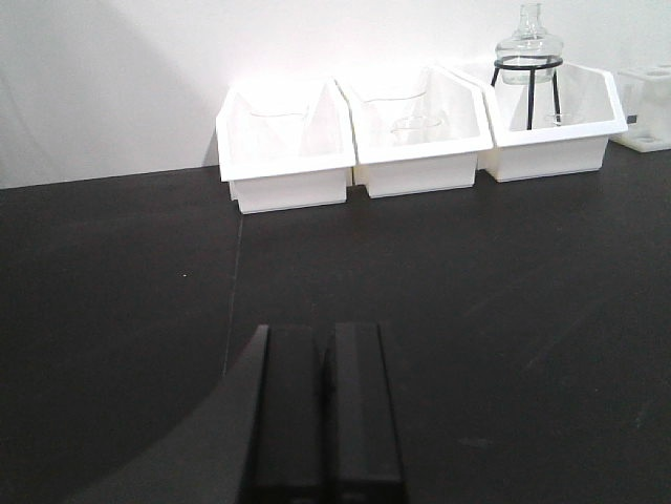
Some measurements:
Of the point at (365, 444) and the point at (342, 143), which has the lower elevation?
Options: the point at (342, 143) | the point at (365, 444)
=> the point at (342, 143)
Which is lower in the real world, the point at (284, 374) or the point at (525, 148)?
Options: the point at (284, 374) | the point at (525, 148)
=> the point at (525, 148)
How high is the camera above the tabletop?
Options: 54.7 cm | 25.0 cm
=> 25.0 cm
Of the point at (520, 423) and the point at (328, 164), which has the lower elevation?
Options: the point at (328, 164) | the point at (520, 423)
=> the point at (520, 423)
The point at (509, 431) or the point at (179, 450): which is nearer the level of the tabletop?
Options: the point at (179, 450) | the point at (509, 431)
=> the point at (509, 431)
